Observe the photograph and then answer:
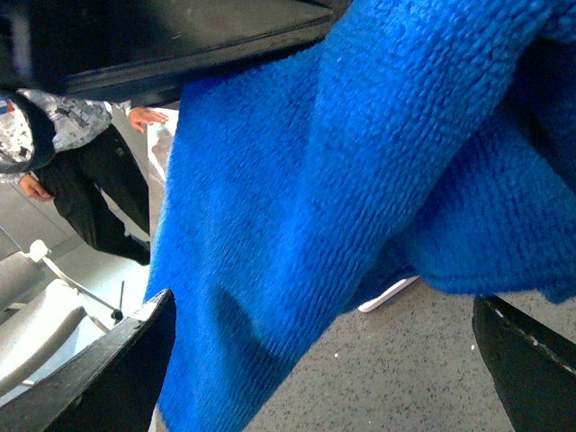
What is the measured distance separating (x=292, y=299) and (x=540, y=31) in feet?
0.222

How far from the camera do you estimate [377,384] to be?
339mm

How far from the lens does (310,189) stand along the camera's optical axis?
7.6cm

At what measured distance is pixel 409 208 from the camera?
0.068 meters

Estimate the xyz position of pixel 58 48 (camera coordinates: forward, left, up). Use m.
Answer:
(0.090, 0.058, 0.044)

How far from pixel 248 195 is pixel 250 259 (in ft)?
0.060

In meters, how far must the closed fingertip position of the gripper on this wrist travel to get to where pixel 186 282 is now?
0.050

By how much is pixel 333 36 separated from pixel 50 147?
133 mm

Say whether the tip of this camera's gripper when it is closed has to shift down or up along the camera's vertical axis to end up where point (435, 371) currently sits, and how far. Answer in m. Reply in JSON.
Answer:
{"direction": "down", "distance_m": 0.116}

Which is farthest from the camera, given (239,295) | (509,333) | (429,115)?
(239,295)

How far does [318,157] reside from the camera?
0.239 ft

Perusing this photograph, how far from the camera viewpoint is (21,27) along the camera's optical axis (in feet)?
0.276

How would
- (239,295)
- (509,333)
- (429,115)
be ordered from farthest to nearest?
1. (239,295)
2. (509,333)
3. (429,115)

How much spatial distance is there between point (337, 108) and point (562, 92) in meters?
0.041

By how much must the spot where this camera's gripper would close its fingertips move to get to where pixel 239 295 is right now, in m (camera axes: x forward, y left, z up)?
(0.004, 0.022, 0.001)

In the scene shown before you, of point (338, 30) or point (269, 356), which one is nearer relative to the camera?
point (338, 30)

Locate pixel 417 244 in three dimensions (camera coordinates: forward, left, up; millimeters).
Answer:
(85, -31, -6)

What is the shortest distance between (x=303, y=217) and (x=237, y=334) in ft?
0.151

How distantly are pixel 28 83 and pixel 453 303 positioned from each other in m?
0.382

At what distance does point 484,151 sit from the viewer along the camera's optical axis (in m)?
0.069

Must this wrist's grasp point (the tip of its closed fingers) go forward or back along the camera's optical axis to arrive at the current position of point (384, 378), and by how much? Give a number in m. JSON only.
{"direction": "forward", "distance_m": 0.240}

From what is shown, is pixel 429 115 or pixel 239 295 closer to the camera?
pixel 429 115

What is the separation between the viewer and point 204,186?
11.4 centimetres

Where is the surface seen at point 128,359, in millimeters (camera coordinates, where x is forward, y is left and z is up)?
(75, 34, -29)

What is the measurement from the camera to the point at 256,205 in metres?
0.100

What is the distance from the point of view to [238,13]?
8.7cm

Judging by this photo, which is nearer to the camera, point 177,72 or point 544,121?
point 544,121
